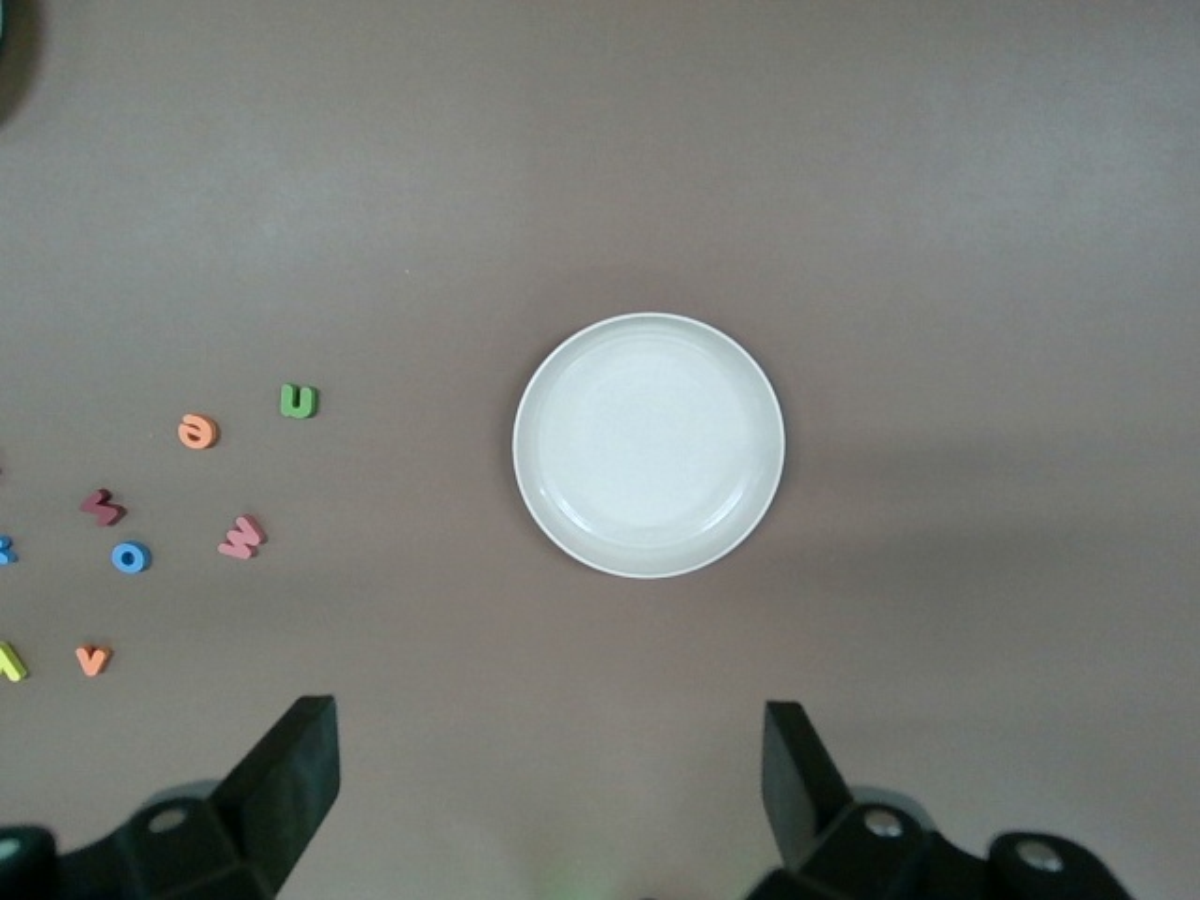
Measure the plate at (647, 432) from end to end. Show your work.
Real size ≈ 19.8 cm
Endpoints: (514, 445), (784, 445)
Size in pixels = 784 - 514 = 270 px
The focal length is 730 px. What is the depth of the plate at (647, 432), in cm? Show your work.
Distance from the camera = focal length · real size / size in pixels = 730 · 19.8 / 270 = 53.5 cm
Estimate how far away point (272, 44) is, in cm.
49.5
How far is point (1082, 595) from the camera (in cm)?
57.5
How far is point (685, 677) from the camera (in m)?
0.595
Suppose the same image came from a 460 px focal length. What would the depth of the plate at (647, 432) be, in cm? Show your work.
Distance from the camera = focal length · real size / size in pixels = 460 · 19.8 / 270 = 33.7 cm
